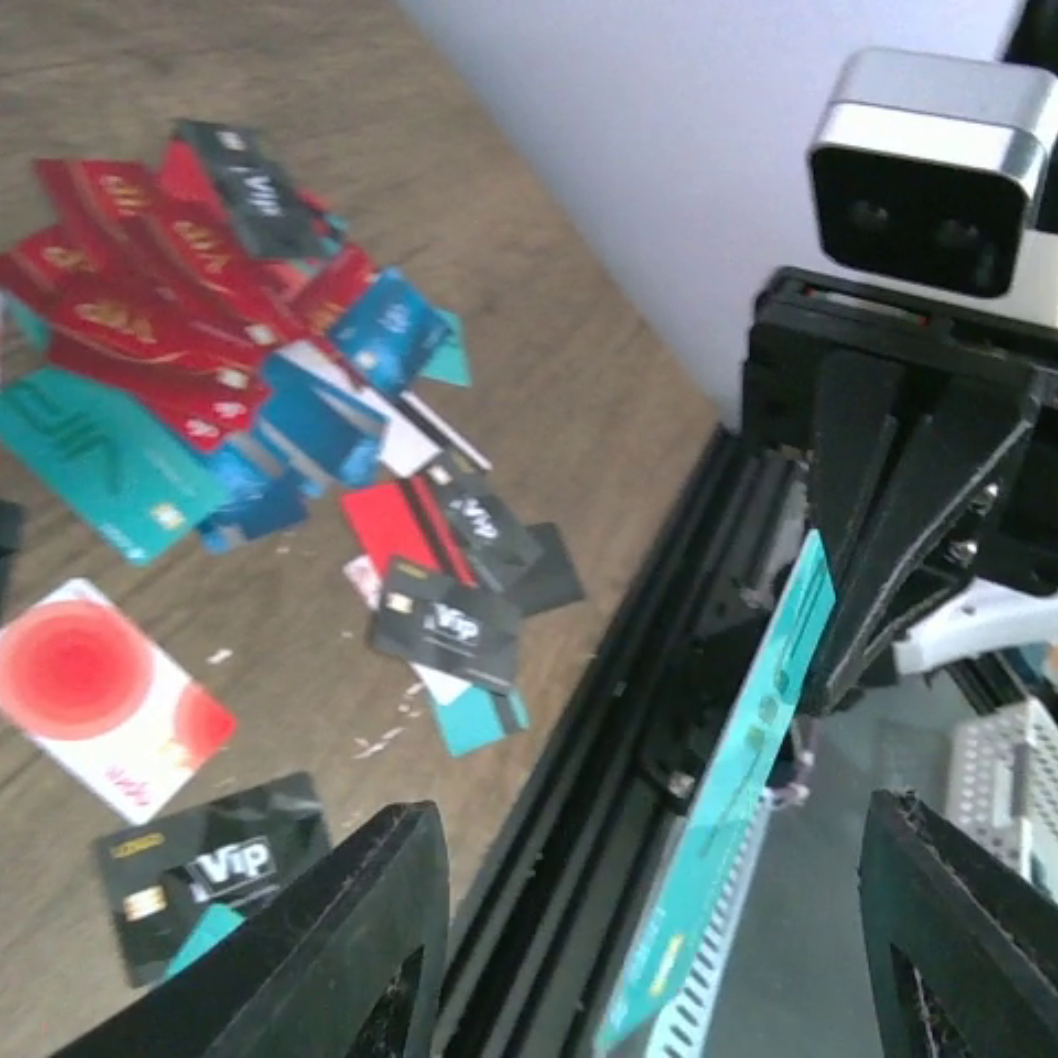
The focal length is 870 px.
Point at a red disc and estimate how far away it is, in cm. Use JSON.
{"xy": [71, 666], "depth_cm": 32.3}
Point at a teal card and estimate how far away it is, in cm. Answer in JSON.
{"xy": [91, 441], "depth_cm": 35.9}
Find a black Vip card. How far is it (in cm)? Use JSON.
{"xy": [437, 622], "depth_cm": 45.3}
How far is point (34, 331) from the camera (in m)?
0.36
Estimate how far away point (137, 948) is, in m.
0.30
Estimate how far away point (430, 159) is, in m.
0.60
